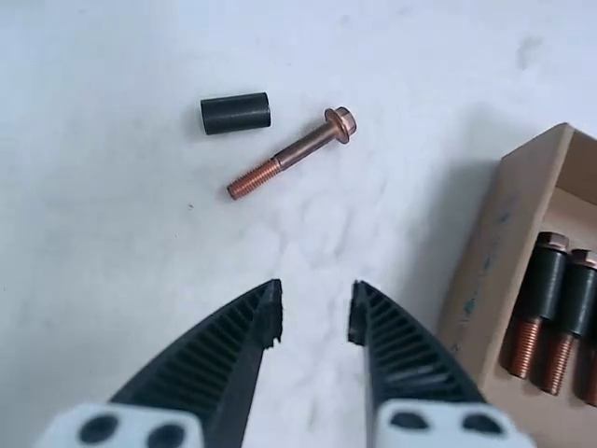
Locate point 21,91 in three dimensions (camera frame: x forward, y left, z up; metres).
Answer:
(0.214, 0.145, 0.067)

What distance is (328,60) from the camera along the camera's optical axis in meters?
0.24

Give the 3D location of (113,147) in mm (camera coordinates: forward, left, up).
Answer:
(215, 99, 39)

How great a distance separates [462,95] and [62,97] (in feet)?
0.71

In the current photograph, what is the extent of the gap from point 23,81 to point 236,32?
11.2 centimetres

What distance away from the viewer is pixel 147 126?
219 millimetres

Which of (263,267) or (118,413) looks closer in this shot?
(118,413)

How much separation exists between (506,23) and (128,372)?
11.21 inches

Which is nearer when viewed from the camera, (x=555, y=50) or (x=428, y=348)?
(x=428, y=348)

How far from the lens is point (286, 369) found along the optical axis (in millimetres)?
208

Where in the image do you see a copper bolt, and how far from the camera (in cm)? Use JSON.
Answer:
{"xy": [294, 151], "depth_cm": 21.3}

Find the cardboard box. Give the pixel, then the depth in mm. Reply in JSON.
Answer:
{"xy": [508, 242], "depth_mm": 188}

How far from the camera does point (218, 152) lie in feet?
0.73

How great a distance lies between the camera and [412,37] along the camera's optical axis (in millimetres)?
245

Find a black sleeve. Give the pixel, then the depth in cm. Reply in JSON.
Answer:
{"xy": [234, 113], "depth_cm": 20.8}

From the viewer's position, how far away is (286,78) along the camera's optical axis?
232 mm

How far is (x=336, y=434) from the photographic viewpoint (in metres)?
0.21

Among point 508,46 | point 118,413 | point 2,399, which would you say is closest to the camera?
point 118,413

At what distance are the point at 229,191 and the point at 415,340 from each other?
134mm

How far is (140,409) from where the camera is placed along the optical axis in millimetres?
78
